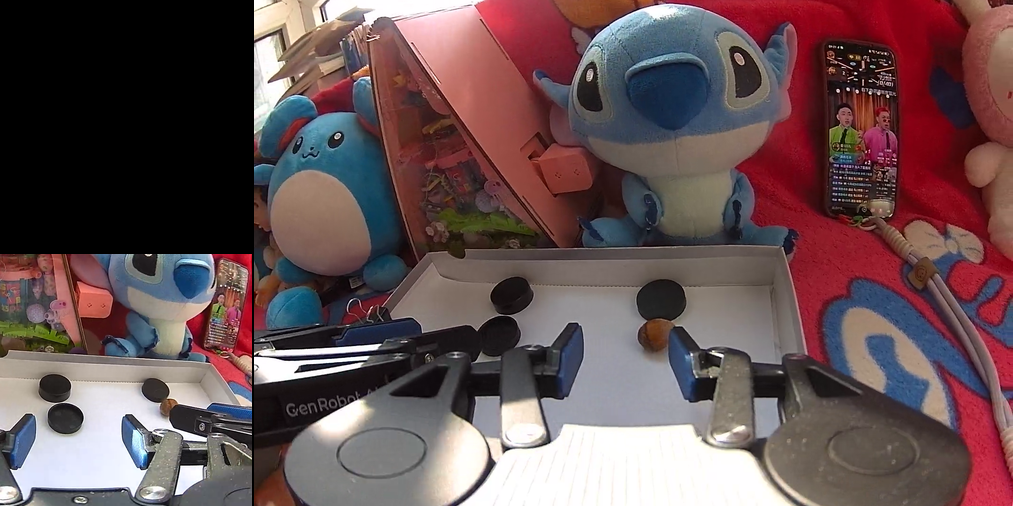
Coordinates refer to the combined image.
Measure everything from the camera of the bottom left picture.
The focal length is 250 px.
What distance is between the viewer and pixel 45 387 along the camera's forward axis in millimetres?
244

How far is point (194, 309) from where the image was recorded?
0.289 metres

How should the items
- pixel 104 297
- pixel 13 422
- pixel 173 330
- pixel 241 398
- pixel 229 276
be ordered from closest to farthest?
pixel 13 422
pixel 104 297
pixel 173 330
pixel 241 398
pixel 229 276

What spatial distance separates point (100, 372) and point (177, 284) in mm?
127

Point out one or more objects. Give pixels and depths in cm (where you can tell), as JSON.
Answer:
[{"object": "shallow white box", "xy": [82, 361], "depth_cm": 26.8}, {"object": "brown nut", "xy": [168, 406]}, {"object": "black cap", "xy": [66, 418], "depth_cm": 22.9}, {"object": "blue long-eared plush", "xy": [160, 280], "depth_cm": 24.8}, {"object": "pink triangular display case", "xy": [10, 280], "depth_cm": 21.7}]

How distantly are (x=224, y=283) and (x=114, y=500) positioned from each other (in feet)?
1.401

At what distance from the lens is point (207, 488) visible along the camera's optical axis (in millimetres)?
65

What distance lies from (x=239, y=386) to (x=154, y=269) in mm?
227

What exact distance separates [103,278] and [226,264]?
0.245m

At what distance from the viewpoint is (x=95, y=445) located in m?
0.223

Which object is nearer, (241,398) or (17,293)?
(17,293)

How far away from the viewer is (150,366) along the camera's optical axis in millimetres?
296

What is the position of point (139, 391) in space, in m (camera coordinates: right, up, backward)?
(0.015, -0.014, -0.294)

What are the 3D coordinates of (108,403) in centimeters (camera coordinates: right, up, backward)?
(-1.8, -2.4, -26.6)

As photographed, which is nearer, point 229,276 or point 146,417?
point 146,417

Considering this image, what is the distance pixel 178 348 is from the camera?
1.048ft

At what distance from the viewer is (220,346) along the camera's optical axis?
0.438 metres

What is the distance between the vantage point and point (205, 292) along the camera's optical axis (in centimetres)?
27.3
